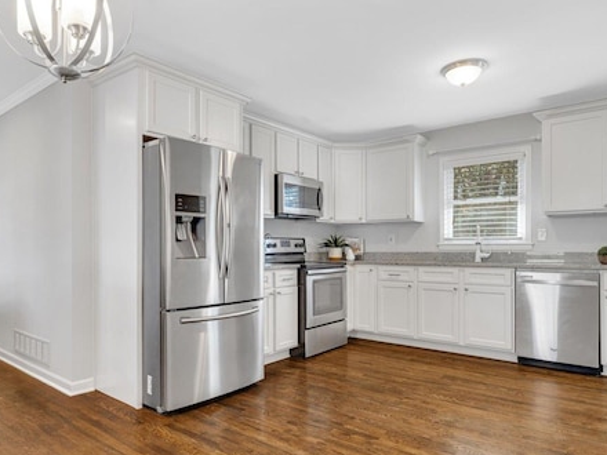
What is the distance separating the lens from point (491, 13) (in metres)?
2.68

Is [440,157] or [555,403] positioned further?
[440,157]

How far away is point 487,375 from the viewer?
12.6 ft

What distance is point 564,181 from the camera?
14.2 feet

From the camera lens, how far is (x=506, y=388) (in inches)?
138

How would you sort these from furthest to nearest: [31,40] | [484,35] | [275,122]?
[275,122] → [484,35] → [31,40]

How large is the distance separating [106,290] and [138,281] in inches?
16.3

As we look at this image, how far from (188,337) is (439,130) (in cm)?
385

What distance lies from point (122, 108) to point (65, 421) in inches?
85.1

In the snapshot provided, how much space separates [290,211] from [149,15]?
2506 mm

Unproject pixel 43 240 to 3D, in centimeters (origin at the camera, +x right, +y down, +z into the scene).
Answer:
(-214, 11, 341)

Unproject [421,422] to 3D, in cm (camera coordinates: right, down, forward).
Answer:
(74, 124, 275)

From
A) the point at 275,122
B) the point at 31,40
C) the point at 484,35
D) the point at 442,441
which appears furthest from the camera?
the point at 275,122

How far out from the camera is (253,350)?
3352mm

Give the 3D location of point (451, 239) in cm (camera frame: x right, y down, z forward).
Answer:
(170, 15, 517)

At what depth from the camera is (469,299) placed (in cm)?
453

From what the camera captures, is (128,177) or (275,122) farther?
(275,122)

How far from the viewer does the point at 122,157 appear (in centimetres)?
306

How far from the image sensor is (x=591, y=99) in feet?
13.9

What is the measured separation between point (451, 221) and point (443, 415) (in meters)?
2.78

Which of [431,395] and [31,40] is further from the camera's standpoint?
[431,395]

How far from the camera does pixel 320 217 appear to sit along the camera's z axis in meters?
5.32

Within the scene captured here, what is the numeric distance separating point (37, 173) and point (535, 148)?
188 inches
